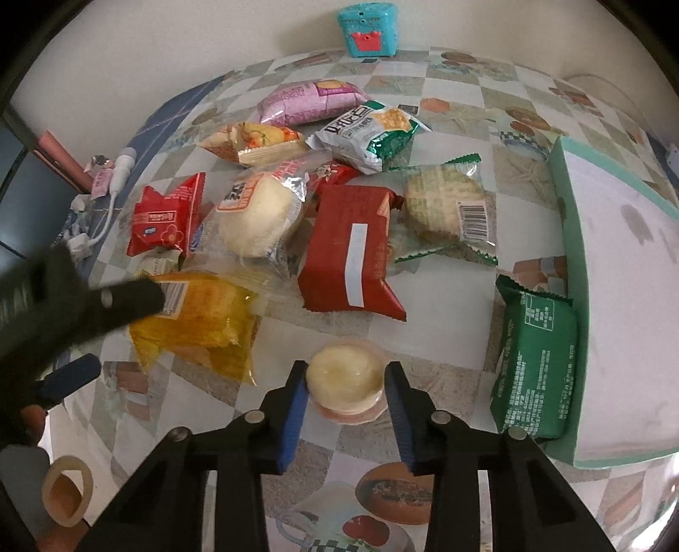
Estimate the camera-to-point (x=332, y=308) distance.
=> 143 mm.
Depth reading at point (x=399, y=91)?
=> 209 mm.
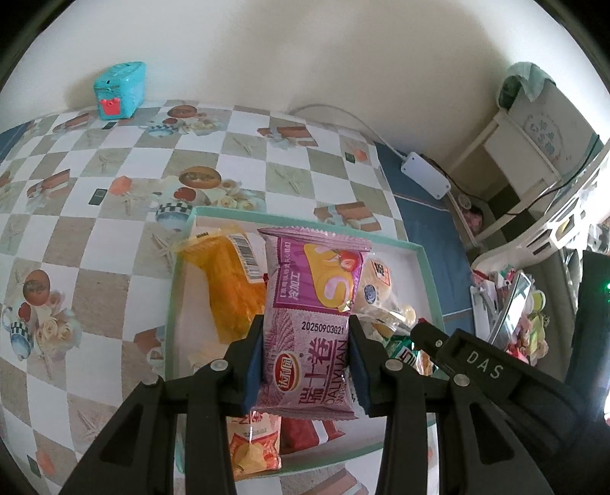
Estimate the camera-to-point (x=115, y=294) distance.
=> 161 mm.
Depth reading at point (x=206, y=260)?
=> 174 mm.
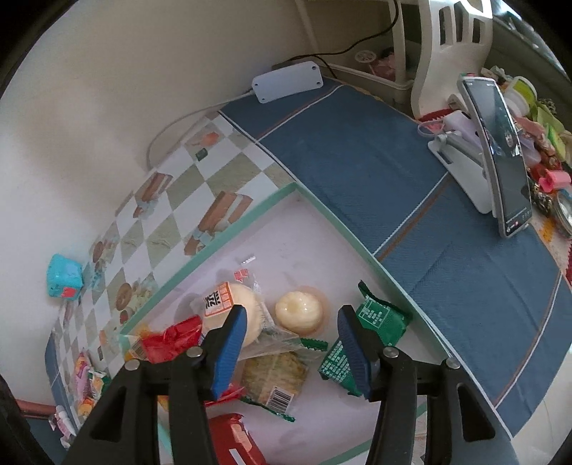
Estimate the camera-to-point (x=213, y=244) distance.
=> 208 mm.
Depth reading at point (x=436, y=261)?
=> 171 mm.
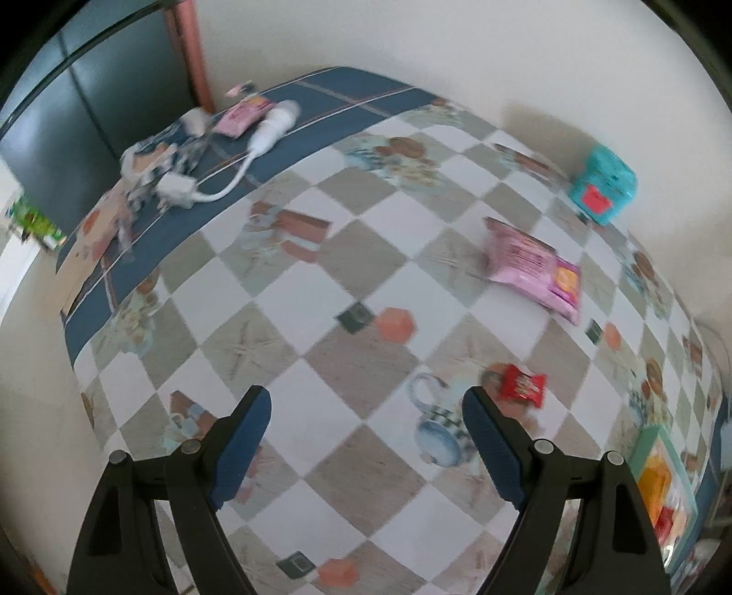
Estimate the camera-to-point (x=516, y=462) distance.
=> 64 mm.
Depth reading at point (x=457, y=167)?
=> 295 mm.
